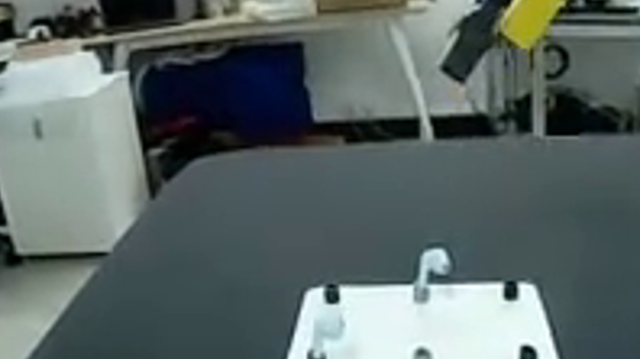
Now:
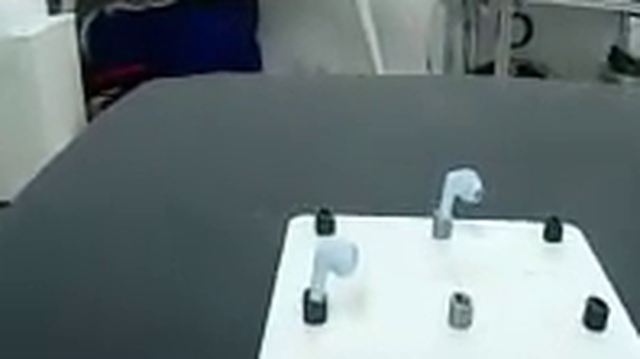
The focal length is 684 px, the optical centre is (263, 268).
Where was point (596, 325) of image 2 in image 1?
out of view
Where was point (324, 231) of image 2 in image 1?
[331, 300]
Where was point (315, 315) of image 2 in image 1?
out of view
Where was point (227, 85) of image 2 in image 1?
[259, 166]
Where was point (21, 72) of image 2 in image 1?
[79, 131]
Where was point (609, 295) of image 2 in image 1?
[543, 343]
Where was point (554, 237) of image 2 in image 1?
[512, 296]
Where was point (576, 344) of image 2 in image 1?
out of view
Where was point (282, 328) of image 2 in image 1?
out of view
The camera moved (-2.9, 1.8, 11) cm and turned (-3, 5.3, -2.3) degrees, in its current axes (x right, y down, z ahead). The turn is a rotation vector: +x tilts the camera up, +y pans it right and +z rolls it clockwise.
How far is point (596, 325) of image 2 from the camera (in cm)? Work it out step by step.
In image 1: out of view, so can't triangulate
Depth by eye: about 26.0 cm
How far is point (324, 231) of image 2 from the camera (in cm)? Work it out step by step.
In image 1: (331, 300)
Lens distortion: small
With the camera's turn undone = (331, 300) rotated by (3, -5.3, 2.3) degrees = (267, 265)
Shift in x = 267 - 324 = -57 px
Pixels from centre = 267 - 263 = 4 px
Depth = (focal length * move right - pixels from centre * move ahead) / shift = (684 * (-2.9) - 4 * 11) / (-57) = (-1983.6 - 44) / (-57) = -2027.6 / (-57) = 35.6 cm
